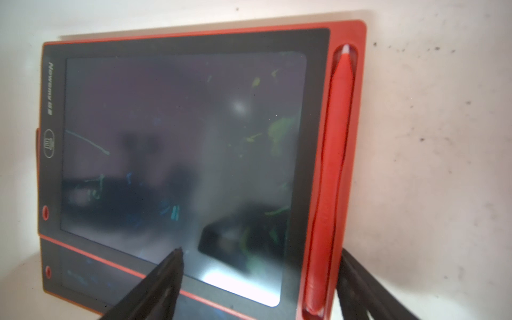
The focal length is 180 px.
Would a move to the left bring the gripper in line with the writing tablet seen at (182, 122)? (yes/no)
yes

Relative move from jaws to the red stylus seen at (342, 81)? Reply in plain English.
In gripper coordinates, the offset from the fingertips to the red stylus is 3.7cm to the right, 8.0cm up and 2.3cm forward.

Determine if the end effector, advanced 6cm along its pointing direction, would still be short of the writing tablet seen at (182, 122). (yes/no)
no

